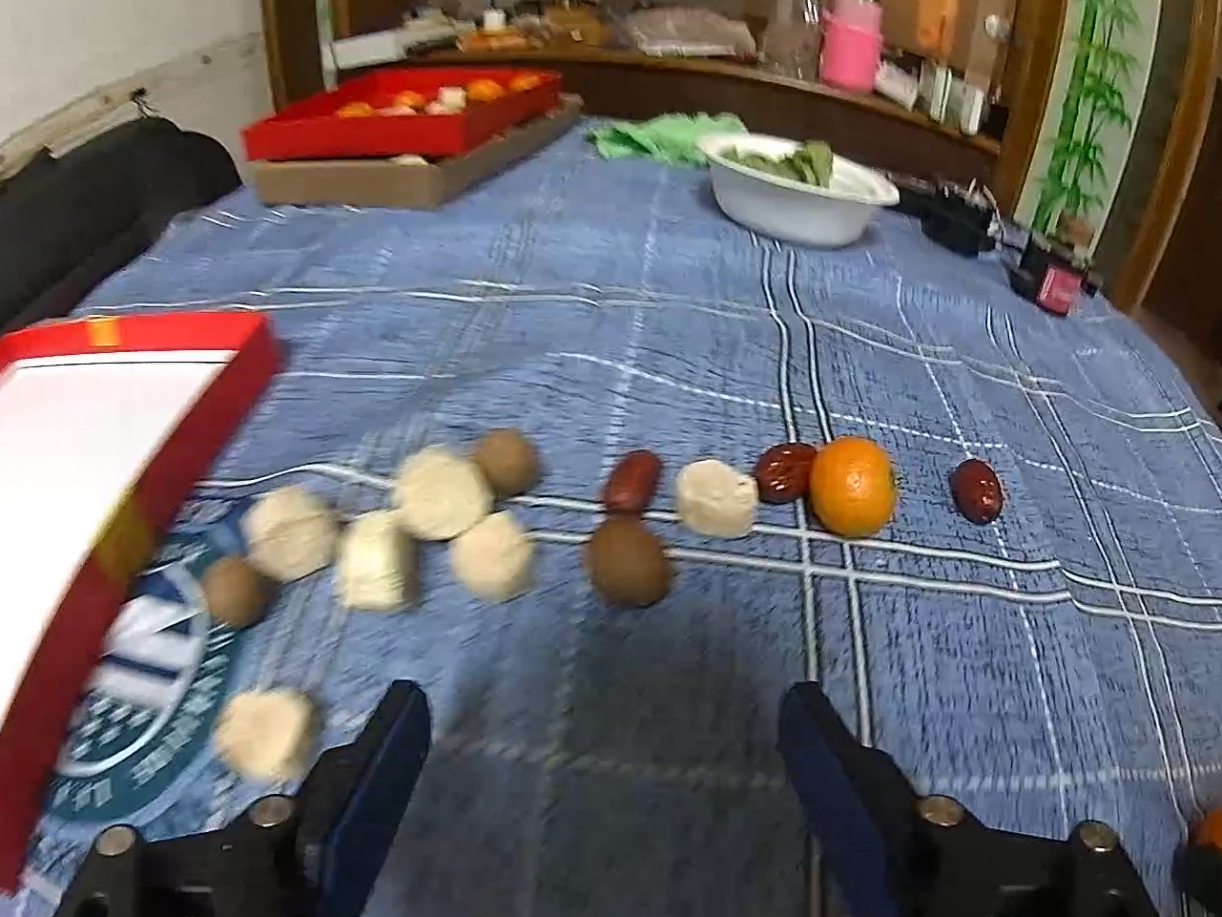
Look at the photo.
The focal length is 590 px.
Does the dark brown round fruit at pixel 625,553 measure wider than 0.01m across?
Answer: Yes
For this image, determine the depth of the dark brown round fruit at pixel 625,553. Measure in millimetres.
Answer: 157mm
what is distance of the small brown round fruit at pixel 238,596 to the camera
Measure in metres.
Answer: 0.148m
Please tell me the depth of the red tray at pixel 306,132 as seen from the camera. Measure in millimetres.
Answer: 354mm
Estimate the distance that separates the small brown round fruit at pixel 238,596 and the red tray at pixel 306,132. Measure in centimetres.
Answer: 43.0cm
